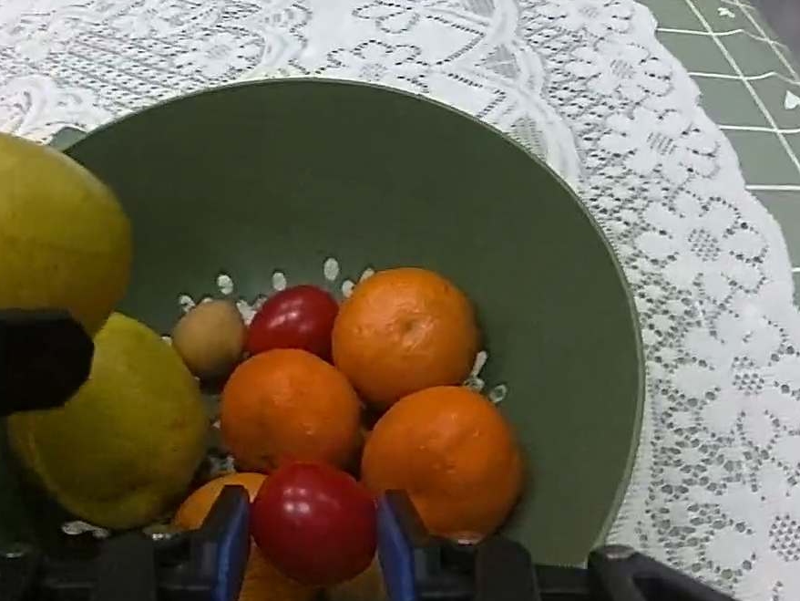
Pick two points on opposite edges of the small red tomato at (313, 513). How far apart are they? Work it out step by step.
Real span ≈ 2.5 cm
Edges: (313, 463), (313, 585)
Span in pixels = 585 − 463 = 122 px
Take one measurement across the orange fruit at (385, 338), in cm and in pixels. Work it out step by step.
Real span ≈ 4.6 cm
Edges: (332, 356), (473, 310)
Span in pixels = √((473 − 332)² + (356 − 310)²) = 148 px
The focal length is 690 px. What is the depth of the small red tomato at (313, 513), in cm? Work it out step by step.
Distance = focal length × real span / span in pixels = 690 × 2.5 / 122 = 14.1 cm
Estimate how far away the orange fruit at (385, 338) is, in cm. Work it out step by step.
Distance = focal length × real span / span in pixels = 690 × 4.6 / 148 = 21.4 cm
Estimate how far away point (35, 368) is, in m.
0.109
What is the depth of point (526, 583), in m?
0.082
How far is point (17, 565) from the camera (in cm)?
8.4
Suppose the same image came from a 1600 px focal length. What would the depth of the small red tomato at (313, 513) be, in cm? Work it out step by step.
Distance = focal length × real span / span in pixels = 1600 × 2.5 / 122 = 32.8 cm
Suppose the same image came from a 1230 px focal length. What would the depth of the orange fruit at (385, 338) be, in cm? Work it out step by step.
Distance = focal length × real span / span in pixels = 1230 × 4.6 / 148 = 38.2 cm
